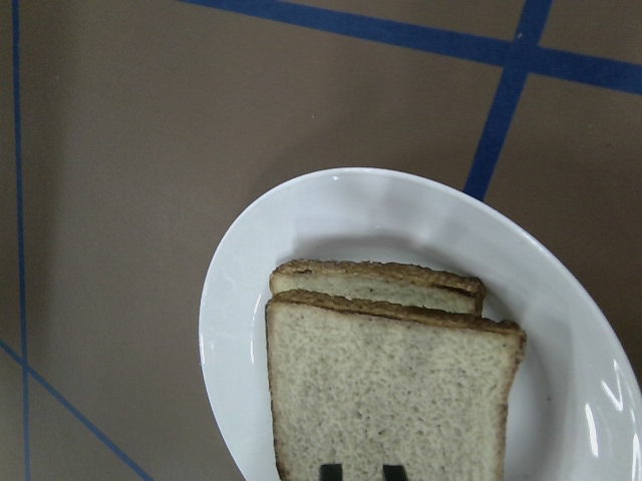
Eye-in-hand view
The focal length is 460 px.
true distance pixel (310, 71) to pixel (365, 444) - 18.5 centimetres
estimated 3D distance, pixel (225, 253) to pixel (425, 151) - 11.9 centimetres
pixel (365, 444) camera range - 20.9 centimetres
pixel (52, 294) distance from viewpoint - 43.6 centimetres
